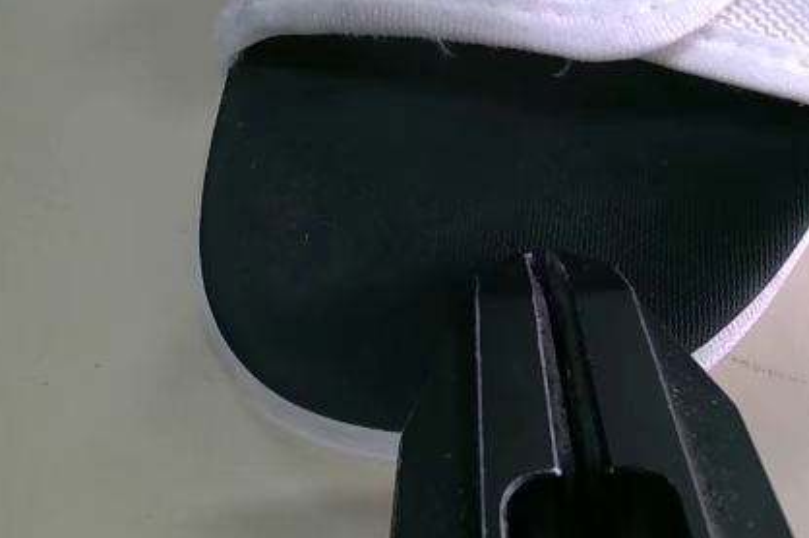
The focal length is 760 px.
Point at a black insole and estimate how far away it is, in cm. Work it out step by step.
Position in the image: (380, 167)
Endpoints: (202, 215), (774, 271)
Size in pixels = sqrt((774 - 202)**2 + (271 - 215)**2) = 575 px
Real size ~ 7.6 cm
Depth = focal length * real size / size in pixels = 760 * 7.6 / 575 = 10.0 cm
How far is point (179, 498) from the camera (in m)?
0.112
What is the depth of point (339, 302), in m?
0.099
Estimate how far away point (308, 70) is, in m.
0.102
